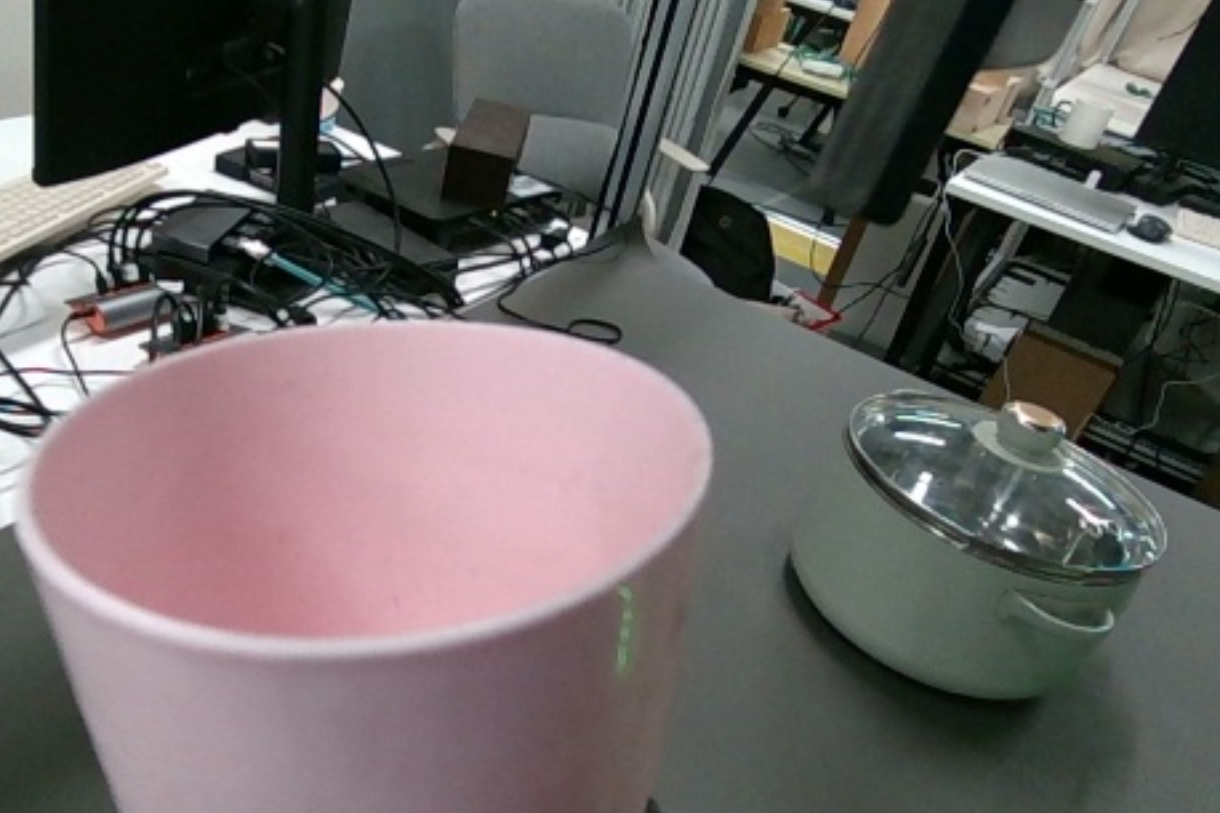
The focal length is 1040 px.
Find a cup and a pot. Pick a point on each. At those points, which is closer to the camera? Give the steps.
Cup: at (374, 649), depth ~ 7.5 cm
Pot: at (976, 547), depth ~ 69.1 cm
Compare the depths: 7.5 < 69.1
Closer: cup
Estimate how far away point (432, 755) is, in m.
0.08
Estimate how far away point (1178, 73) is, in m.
2.09
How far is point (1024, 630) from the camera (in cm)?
70.4
